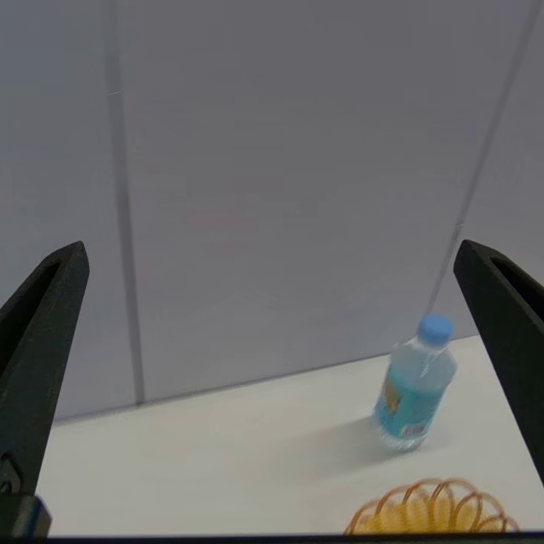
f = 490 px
[request] How much distance separates the camera from the bottle, in cm? Tell me briefly.
[reply] The distance from the camera to the bottle is 51.1cm.
[request] Judging by the image, how wide do you think the bottle is, in cm? Tell me briefly.
[reply] The bottle measures 6.1cm across.
